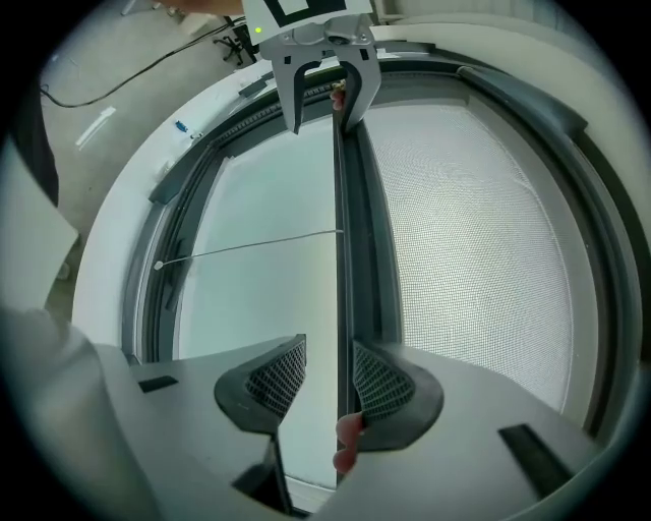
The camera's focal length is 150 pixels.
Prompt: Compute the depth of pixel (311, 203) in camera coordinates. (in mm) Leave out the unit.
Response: 242

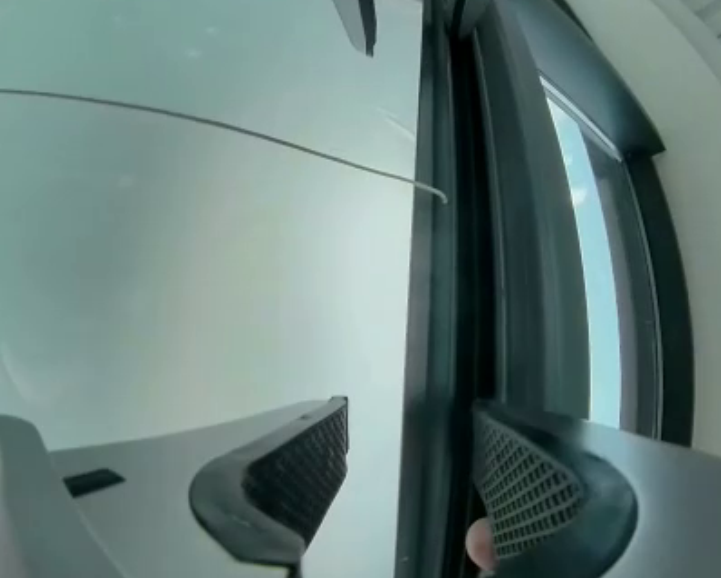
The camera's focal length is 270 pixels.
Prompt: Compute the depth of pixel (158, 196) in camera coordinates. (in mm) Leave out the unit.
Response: 155

